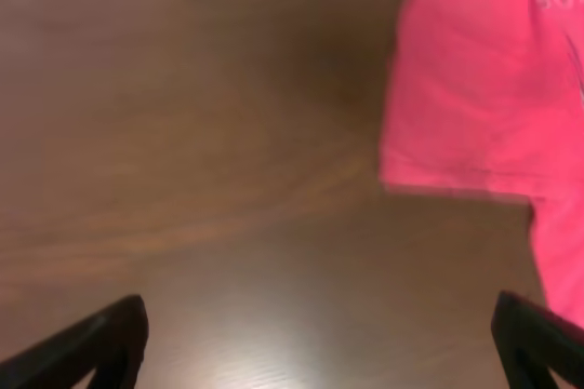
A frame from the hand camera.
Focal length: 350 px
> how do i move the hand so it points straight at the T-shirt seen at <493, 108>, left/right and up/down
1) 6in right, then 0in up
2) 6in left, then 0in up
1) 6in right, then 0in up
> Measured only along the gripper's pointing direction, how far away from the fingertips is the T-shirt seen at <493, 108>?
1) 10in
2) 17in
1) 10in
